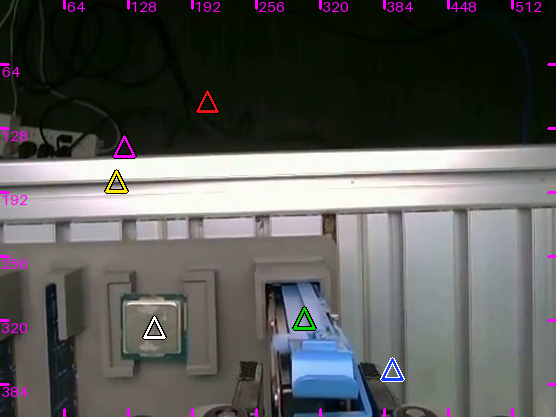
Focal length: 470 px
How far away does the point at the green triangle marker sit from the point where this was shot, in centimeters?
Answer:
approx. 18.3 cm
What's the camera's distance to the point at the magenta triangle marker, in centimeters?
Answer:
approx. 110.7 cm
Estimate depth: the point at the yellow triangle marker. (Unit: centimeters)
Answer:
approx. 27.6 cm
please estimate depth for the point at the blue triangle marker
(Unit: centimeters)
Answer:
approx. 28.1 cm
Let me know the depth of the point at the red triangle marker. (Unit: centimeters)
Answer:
approx. 110.2 cm
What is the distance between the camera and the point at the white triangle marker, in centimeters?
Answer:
approx. 25.9 cm
